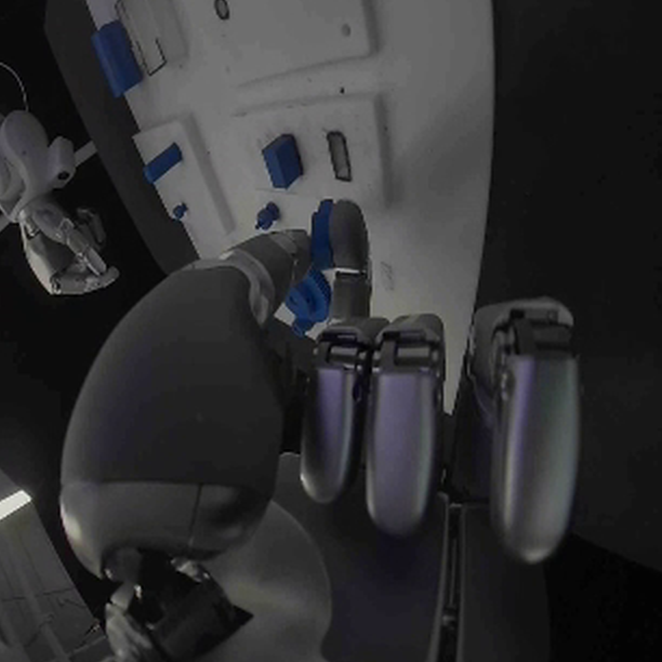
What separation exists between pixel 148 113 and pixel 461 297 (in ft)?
1.138

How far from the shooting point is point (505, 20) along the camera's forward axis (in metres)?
0.075

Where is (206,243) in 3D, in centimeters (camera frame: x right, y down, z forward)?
(-15.2, -8.5, 33.4)

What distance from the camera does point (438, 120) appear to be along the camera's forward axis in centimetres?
11.6

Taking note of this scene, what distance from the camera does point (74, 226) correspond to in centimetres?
30.9

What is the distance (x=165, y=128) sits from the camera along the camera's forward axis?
0.230 metres

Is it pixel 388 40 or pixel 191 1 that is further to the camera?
pixel 191 1

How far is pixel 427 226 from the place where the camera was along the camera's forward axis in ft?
0.513

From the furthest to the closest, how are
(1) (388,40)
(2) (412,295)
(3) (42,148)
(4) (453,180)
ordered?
(3) (42,148)
(2) (412,295)
(4) (453,180)
(1) (388,40)

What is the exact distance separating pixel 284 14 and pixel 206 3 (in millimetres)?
65

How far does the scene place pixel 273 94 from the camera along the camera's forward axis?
157 millimetres

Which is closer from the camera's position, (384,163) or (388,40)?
(388,40)

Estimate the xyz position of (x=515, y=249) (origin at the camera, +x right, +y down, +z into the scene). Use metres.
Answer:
(0.094, -0.030, 0.132)

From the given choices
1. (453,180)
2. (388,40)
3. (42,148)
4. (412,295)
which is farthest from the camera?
(42,148)

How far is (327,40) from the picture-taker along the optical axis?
0.361ft

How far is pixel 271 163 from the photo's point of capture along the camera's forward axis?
0.161 metres

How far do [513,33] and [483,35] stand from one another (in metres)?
0.012

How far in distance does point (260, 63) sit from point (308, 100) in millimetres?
35

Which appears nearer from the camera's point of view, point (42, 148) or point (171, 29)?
point (171, 29)

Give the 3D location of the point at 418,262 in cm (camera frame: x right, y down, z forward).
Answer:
(5.4, -3.2, 17.6)

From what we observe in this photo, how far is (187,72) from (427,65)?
0.637 ft

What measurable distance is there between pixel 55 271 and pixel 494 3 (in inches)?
20.73

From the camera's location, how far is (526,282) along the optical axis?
0.451 feet
